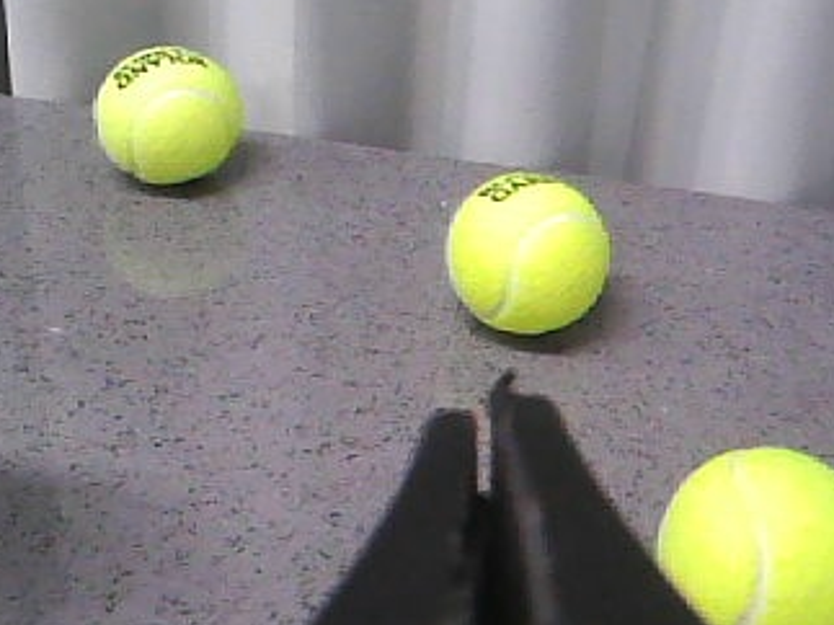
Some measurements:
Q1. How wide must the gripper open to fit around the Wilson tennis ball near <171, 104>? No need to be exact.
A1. 7 cm

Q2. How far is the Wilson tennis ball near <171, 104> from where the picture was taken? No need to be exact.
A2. 59 cm

